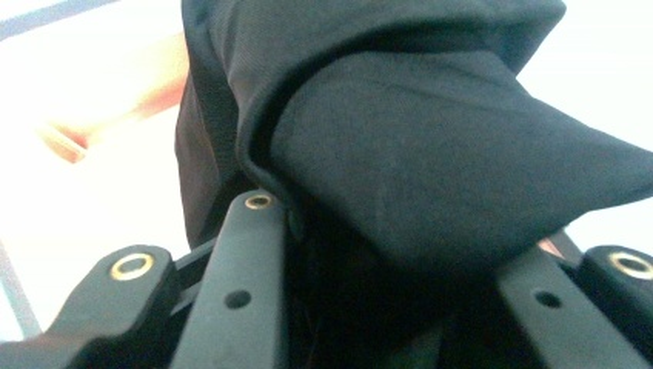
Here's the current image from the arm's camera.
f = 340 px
What's the z-distance of pixel 334,83 from the camera?
A) 3 inches
B) 2 inches
C) 7 inches
D) 4 inches
A
What's the z-distance of pixel 122,146 from the camera?
A) 8 inches
B) 3 inches
C) 2 inches
D) 5 inches
A
Report the depth value at pixel 578,271.
A) 3 inches
B) 6 inches
A
Estimate, in the real 3D scene, the distance from pixel 609,277 to pixel 433,120.
A) 4 inches
B) 8 inches
C) 1 inch
D) 2 inches
D
